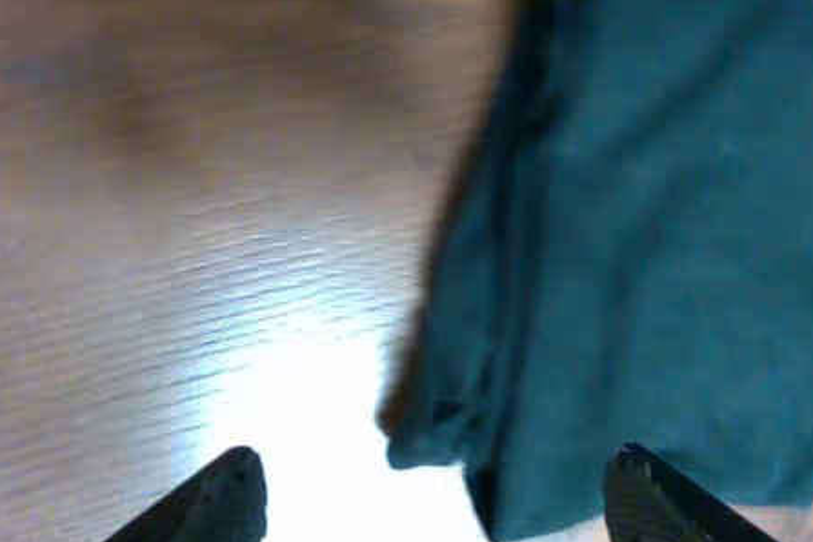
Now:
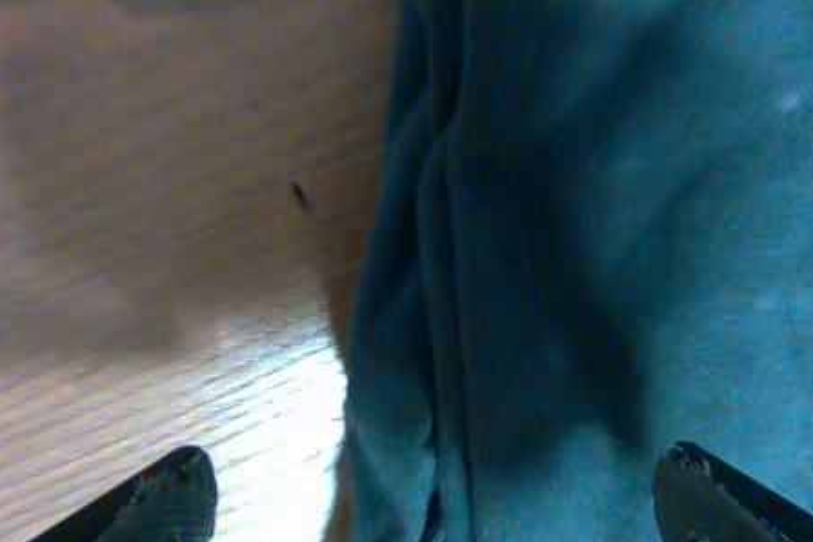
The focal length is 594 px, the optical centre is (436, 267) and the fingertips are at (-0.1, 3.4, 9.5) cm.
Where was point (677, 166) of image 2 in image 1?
[666, 182]
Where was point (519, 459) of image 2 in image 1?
[551, 346]
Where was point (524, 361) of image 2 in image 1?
[560, 288]
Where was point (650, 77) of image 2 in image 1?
[660, 121]
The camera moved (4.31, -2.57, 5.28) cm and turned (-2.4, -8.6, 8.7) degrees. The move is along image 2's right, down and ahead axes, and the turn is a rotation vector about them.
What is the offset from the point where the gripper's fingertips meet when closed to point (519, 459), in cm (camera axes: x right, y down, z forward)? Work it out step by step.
Match in image 1: (551, 346)
Lens distortion: small
Without the rotation = (551, 346) rotated by (2.4, 8.6, -8.7) degrees = (655, 298)
Shift in y = 298 - 459 = -161 px
Pixels from centre = 298 - 267 = 31 px
Depth = (focal length * move down - pixels from centre * move ahead) / shift = (594 * (-2.57) - 31 * 5.28) / (-161) = (-1526.58 - 163.68) / (-161) = -1690.26 / (-161) = 10.5 cm
Right of the camera = (x - centre x) * depth / focal length = (519 - 436) * 10.5 / 594 = 1.5 cm
Down from the camera = (y - centre y) * depth / focal length = (459 - 267) * 10.5 / 594 = 3.4 cm
From the fingertips = (right, down, depth) - fingertips = (1.5, 3.4, 10.5) - (-0.1, 3.4, 9.5) = (1.6, 0.0, 1.0) cm
Between the fingers? maybe
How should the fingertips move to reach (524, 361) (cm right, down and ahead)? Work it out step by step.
Match in image 1: (560, 288)
Lens distortion: small
Without the rotation = (560, 288) rotated by (2.4, 8.6, -8.7) degrees = (656, 237)
Shift in x = 656 - 524 = 132 px
Pixels from centre = 656 - 436 = 220 px
Depth = (focal length * move right - pixels from centre * move ahead) / shift = (594 * 4.31 - 220 * 5.28) / 132 = (2560.14 - 1161.6) / 132 = 1398.54 / 132 = 10.6 cm
Right of the camera = (x - centre x) * depth / focal length = (524 - 436) * 10.6 / 594 = 1.6 cm
Down from the camera = (y - centre y) * depth / focal length = (361 - 267) * 10.6 / 594 = 1.7 cm
From the fingertips = (right, down, depth) - fingertips = (1.6, 1.7, 10.6) - (-0.1, 3.4, 9.5) = (1.7, -1.7, 1.1) cm
Between the fingers? no
